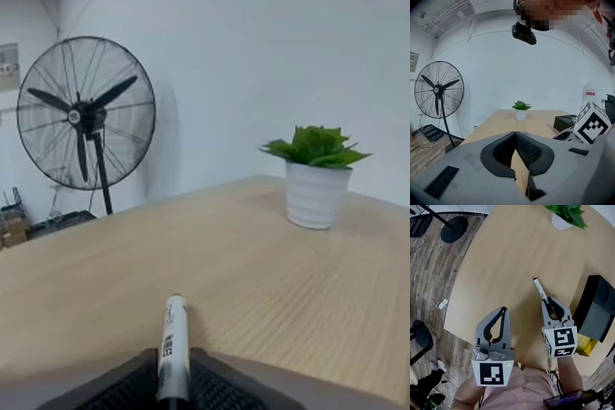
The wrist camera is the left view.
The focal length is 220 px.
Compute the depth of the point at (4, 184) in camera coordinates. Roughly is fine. 179 cm.
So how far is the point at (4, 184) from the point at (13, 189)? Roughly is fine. 12 cm.
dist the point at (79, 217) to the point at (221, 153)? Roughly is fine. 206 cm.
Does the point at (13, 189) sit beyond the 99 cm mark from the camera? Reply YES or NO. YES.
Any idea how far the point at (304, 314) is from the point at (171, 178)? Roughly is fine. 101 cm.
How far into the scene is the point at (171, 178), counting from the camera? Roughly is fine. 111 cm.
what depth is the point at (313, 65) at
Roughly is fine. 57 cm.
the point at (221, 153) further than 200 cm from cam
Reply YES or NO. NO.
